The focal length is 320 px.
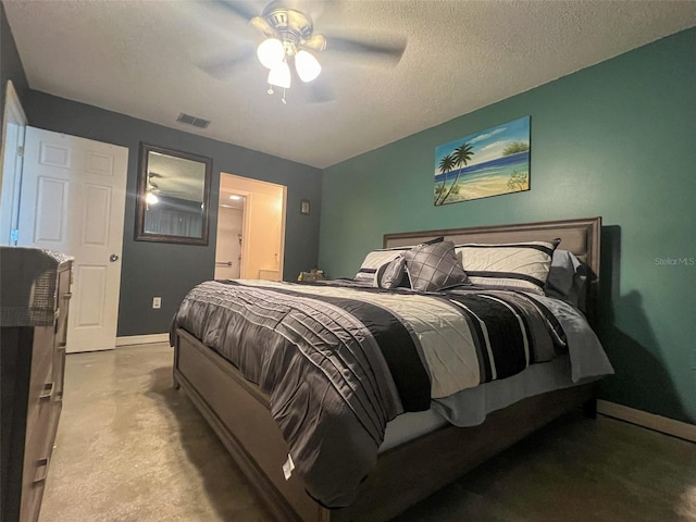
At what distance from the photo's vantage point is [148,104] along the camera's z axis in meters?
3.12

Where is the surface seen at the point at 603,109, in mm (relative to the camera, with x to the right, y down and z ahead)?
(1781, -1059, 2238)

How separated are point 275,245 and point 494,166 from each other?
14.4ft

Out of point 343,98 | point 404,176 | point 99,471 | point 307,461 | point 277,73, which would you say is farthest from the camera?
point 404,176

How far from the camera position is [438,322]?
3.69 feet

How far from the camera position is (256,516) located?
1.11 metres

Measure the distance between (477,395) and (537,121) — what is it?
237 cm

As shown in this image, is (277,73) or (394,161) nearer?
(277,73)

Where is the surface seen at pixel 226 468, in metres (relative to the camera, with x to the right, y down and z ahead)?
(-0.52, 0.89, 1.38)

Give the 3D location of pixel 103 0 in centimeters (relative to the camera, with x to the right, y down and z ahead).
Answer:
(-144, -153, 189)

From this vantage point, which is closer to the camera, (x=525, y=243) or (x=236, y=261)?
(x=525, y=243)

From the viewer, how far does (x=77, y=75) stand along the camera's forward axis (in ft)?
8.77

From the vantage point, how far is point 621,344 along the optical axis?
207 centimetres

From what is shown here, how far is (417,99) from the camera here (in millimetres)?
2840

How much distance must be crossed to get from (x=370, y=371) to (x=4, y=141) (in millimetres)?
3184

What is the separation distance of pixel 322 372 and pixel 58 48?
313 cm

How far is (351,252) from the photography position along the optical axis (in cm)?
430

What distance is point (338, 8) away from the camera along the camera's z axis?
6.08ft

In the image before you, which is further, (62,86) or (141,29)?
(62,86)

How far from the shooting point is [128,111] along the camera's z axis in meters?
3.29

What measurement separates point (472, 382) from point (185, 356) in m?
1.76

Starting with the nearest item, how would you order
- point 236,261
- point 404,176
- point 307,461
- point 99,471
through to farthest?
point 307,461, point 99,471, point 404,176, point 236,261

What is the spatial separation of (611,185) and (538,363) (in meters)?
1.48
